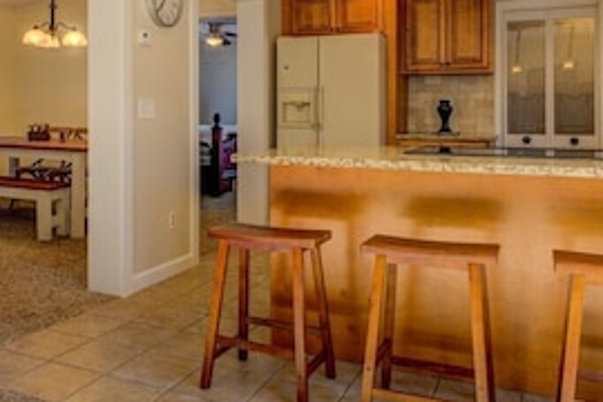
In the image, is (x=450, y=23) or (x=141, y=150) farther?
(x=450, y=23)

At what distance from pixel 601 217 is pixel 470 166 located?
1.76 ft

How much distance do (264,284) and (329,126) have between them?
1.72 m

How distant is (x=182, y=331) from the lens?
3433 mm

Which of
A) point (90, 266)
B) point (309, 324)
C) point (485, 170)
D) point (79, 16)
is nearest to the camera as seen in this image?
point (485, 170)

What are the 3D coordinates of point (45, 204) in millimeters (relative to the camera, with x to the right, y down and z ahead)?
(-2138, 28, 5611)

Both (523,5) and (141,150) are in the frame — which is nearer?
(141,150)

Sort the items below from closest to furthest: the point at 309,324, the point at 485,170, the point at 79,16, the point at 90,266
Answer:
the point at 485,170 < the point at 309,324 < the point at 90,266 < the point at 79,16

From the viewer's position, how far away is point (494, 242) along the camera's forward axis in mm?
2858

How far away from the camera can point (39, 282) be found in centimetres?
426

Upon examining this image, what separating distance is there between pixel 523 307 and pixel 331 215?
32.5 inches

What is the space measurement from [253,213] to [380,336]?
3.45 meters

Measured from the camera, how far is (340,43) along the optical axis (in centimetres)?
568

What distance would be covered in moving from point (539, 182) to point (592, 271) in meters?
0.60

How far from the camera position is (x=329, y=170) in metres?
3.09

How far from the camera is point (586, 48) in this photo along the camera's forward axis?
6194mm

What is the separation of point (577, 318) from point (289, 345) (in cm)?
124

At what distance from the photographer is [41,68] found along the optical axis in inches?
322

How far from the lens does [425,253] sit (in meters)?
2.45

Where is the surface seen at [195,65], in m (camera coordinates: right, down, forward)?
(-0.74, -0.92, 4.74)

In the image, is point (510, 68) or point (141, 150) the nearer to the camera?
point (141, 150)

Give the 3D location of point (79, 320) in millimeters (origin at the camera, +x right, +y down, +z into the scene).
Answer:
(-1160, 622, 3522)

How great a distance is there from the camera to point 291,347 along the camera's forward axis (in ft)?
9.89
